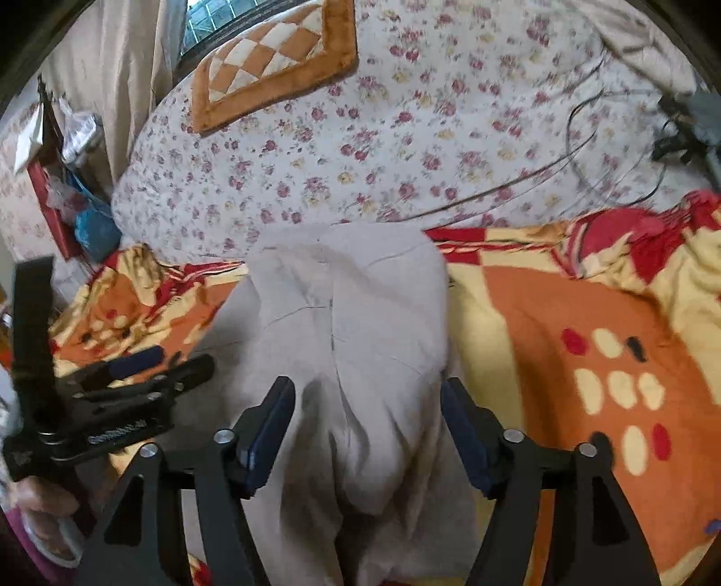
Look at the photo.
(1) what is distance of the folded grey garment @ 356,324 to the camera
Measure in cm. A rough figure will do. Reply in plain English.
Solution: Maybe 16 cm.
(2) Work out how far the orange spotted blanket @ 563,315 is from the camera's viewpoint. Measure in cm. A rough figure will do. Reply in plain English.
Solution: 22 cm, roughly.
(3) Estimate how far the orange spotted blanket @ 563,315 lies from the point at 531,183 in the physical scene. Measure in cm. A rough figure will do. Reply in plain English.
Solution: It comes to 23 cm.
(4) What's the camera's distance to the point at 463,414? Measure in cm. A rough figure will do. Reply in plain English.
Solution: Depth: 9 cm.
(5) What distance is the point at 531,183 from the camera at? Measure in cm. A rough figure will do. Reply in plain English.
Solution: Maybe 33 cm.
